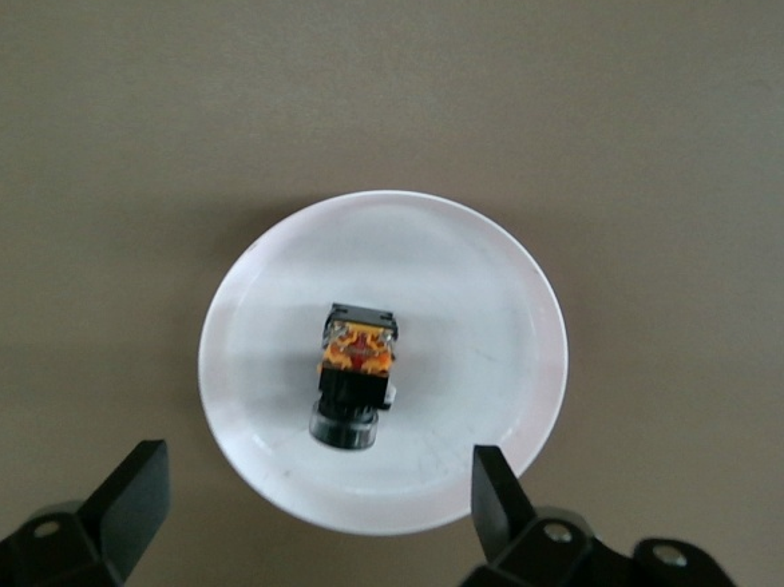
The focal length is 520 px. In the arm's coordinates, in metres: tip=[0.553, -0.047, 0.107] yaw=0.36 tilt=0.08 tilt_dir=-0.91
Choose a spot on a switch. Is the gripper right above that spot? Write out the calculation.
Switch: pixel (356, 379)
Where the gripper would land: (330, 361)
Offset right in the image ≈ 0.013 m
Offset up in the image ≈ -0.009 m
Image right, in the arm's axes = (cos(yaw), sin(yaw)) = (cos(0.36), sin(0.36)) = (0.936, 0.352)
Image up, in the arm's axes = (-sin(yaw), cos(yaw)) = (-0.352, 0.936)
Move = offset right × image right + offset up × image up = 0.013 × (0.936, 0.352) + (-0.009) × (-0.352, 0.936) = (0.015, -0.004) m
New position = tip + move = (0.553, -0.047) + (0.015, -0.004) = (0.568, -0.051) m
Length of the move = √(0.015² + (-0.004)²) = 0.016 m
Lined up (within 0.02 m)? 0.016 < 0.02, so yes
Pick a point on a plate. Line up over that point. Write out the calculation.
Plate: pixel (490, 293)
Where the gripper would land: (330, 361)
Offset right in the image ≈ 0.081 m
Offset up in the image ≈ 0.026 m
Image right, in the arm's axes = (cos(yaw), sin(yaw)) = (cos(0.36), sin(0.36)) = (0.936, 0.352)
Image up, in the arm's axes = (-sin(yaw), cos(yaw)) = (-0.352, 0.936)
Move = offset right × image right + offset up × image up = 0.081 × (0.936, 0.352) + 0.026 × (-0.352, 0.936) = (0.067, 0.053) m
New position = tip + move = (0.553, -0.047) + (0.067, 0.053) = (0.620, 0.006) m
Length of the move = √(0.067² + 0.053²) = 0.085 m
Lined up before the move (within 0.02 m)? 0.085 ≥ 0.02, so no
